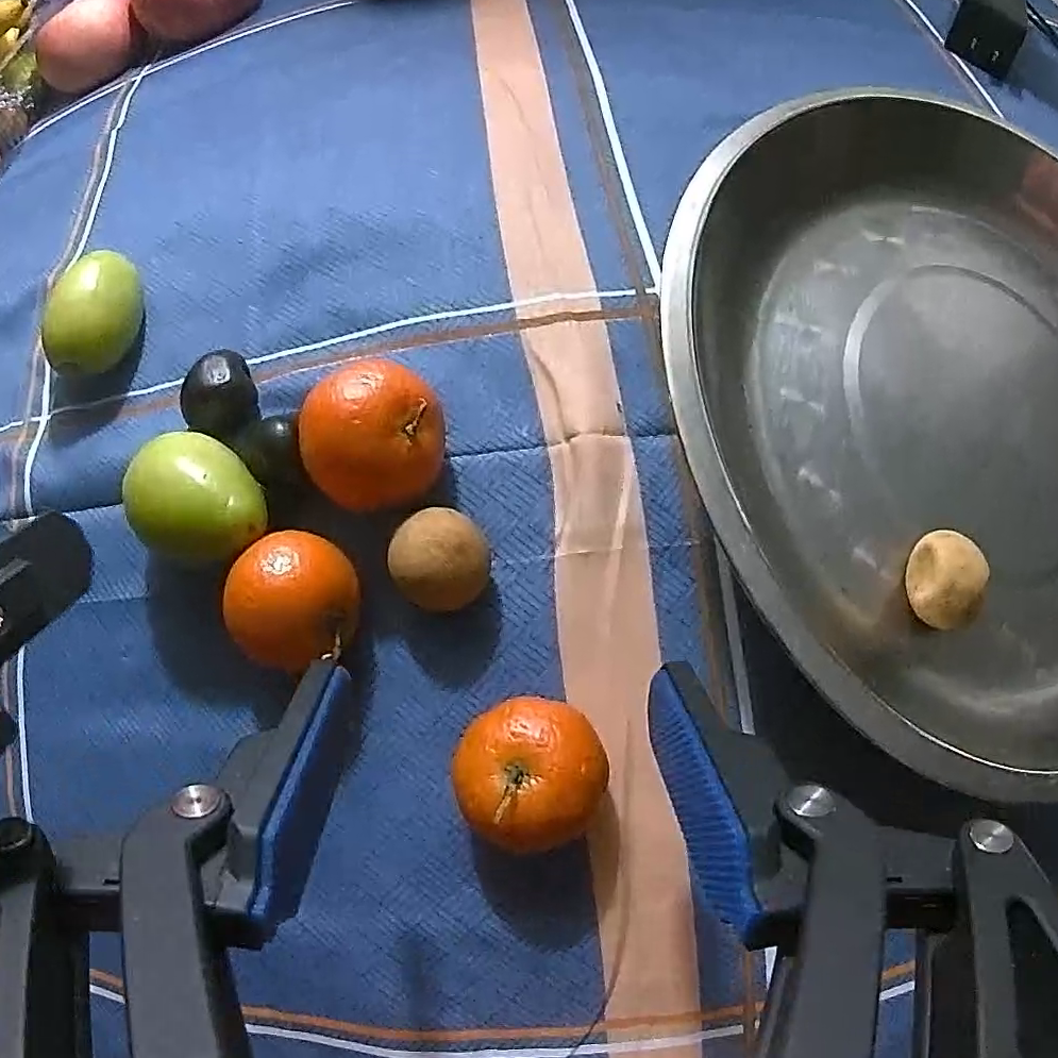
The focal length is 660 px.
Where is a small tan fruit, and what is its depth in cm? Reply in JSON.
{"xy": [946, 576], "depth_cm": 13.7}
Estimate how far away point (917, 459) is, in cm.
16.6
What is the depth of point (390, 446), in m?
0.158
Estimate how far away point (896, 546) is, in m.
0.160
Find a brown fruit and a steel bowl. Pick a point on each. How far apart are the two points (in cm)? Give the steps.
Brown fruit: at (439, 556), depth ≈ 15.8 cm
Steel bowl: at (710, 288), depth ≈ 16.4 cm
Difference in the image plane ≈ 10.1 cm
Depth difference = 16.4 - 15.8 = 0.6 cm
Total distance = sqrt(difference in the image plane^2 + depth difference^2) = sqrt(10.1^2 + 0.6^2) = 10.1 cm
